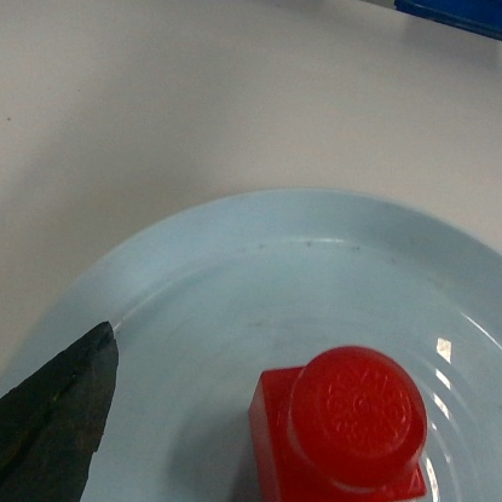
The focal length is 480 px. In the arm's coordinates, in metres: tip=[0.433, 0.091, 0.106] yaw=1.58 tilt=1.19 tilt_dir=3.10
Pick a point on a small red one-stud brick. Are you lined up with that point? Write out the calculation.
Small red one-stud brick: pixel (341, 440)
Where the gripper would land if lowered vertically: (317, 340)
Offset right in the picture ~ 0.004 m
Offset up in the picture ~ -0.021 m
Picture right, in the arm's axes = (cos(yaw), sin(yaw)) = (cos(1.58), sin(1.58)) = (-0.009, 1.000)
Picture up, in the arm's axes = (-sin(yaw), cos(yaw)) = (-1.000, -0.009)
Move = offset right * picture right + offset up * picture up = 0.004 * (-0.009, 1.000) + (-0.021) * (-1.000, -0.009) = (0.021, 0.004) m
Target = tip + move = (0.433, 0.091) + (0.021, 0.004) = (0.454, 0.095) m
Length of the move = sqrt(0.021**2 + 0.004**2) = 0.021 m
Lined up (within 0.02 m)? 0.021 >= 0.02, so no
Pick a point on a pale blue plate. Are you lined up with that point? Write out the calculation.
Pale blue plate: pixel (243, 283)
Where the gripper would land if lowered vertically: (317, 340)
Offset right in the picture ~ -0.014 m
Offset up in the picture ~ 0.042 m
Picture right, in the arm's axes = (cos(yaw), sin(yaw)) = (cos(1.58), sin(1.58)) = (-0.009, 1.000)
Picture up, in the arm's axes = (-sin(yaw), cos(yaw)) = (-1.000, -0.009)
Move = offset right * picture right + offset up * picture up = -0.014 * (-0.009, 1.000) + 0.042 * (-1.000, -0.009) = (-0.042, -0.014) m
Target = tip + move = (0.433, 0.091) + (-0.042, -0.014) = (0.391, 0.077) m
Length of the move = sqrt((-0.042)**2 + (-0.014)**2) = 0.044 m
Lined up (within 0.02 m)? 0.044 >= 0.02, so no
